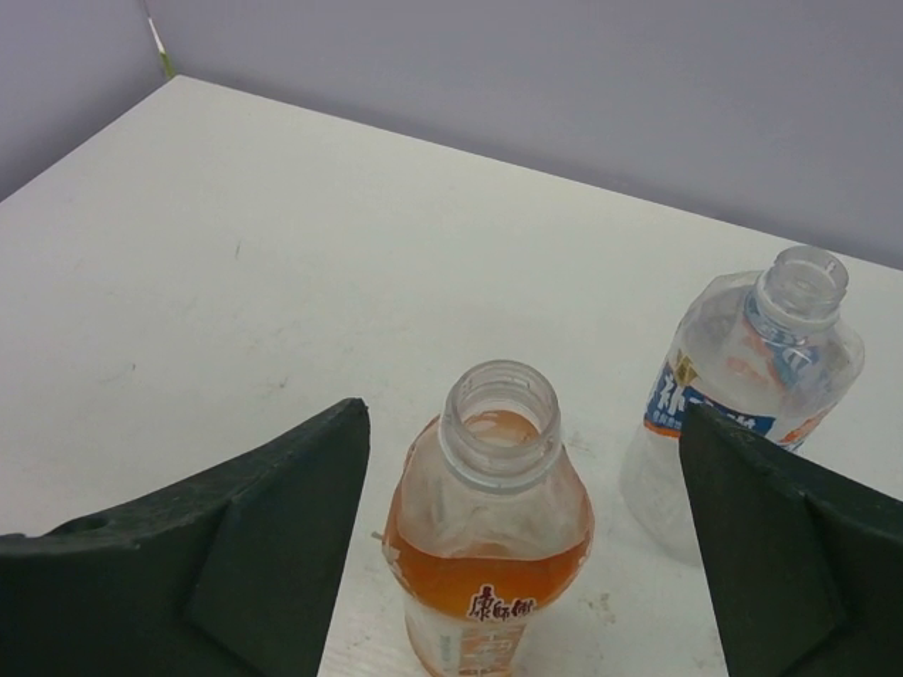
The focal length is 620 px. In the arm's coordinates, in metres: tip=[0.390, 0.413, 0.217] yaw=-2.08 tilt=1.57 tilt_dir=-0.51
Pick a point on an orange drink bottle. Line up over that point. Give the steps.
Orange drink bottle: pixel (490, 544)
Going straight down, the gripper lands at: (524, 412)
Error right in the picture: about -0.006 m
Error up in the picture: about -0.020 m
Picture right, in the arm's axes = (cos(yaw), sin(yaw)) = (cos(-2.08), sin(-2.08)) = (-0.487, -0.873)
Picture up, in the arm's axes = (-sin(yaw), cos(yaw)) = (0.873, -0.487)
Move = error right * picture right + error up * picture up = -0.006 * (-0.487, -0.873) + (-0.020) * (0.873, -0.487) = (-0.015, 0.015) m
Target = tip + move = (0.390, 0.413) + (-0.015, 0.015) = (0.375, 0.428) m
Distance to move = sqrt((-0.015)^2 + 0.015^2) = 0.021 m
Lined up before the move (within 0.02 m)? 0.021 >= 0.02, so no
